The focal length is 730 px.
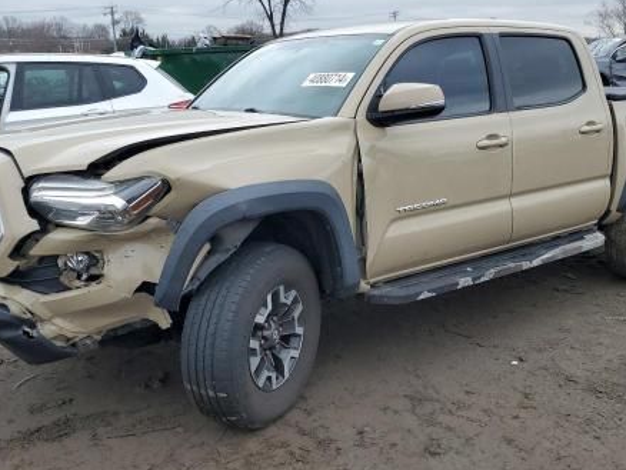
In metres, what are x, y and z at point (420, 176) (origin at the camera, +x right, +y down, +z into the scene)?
(0.55, -0.30, 3.71)

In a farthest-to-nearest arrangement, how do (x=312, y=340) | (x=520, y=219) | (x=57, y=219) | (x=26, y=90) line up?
(x=26, y=90) → (x=520, y=219) → (x=312, y=340) → (x=57, y=219)

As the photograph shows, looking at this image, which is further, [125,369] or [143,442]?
[125,369]

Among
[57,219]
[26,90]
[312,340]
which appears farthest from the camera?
[26,90]

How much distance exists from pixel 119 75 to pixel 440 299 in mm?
4451

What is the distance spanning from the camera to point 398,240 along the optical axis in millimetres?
3674

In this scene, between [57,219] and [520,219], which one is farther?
[520,219]

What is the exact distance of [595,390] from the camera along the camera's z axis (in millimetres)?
3713

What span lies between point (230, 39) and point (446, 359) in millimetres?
15168

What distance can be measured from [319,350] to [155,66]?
16.0 ft

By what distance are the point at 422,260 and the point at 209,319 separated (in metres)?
1.30

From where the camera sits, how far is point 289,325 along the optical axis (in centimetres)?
342

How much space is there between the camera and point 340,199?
3387mm

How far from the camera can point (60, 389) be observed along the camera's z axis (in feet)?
12.7

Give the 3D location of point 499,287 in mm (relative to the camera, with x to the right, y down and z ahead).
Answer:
(1365, 386, 5353)

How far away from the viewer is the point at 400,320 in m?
4.72

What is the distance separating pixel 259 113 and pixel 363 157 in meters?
0.67

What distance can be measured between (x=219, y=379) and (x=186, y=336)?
23 centimetres

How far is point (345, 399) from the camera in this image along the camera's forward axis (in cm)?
368

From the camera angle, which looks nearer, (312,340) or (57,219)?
(57,219)

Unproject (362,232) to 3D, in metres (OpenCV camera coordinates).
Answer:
(0.24, -0.01, 3.54)

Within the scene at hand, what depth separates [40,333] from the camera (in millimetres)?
2961

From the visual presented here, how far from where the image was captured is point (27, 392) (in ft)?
12.7
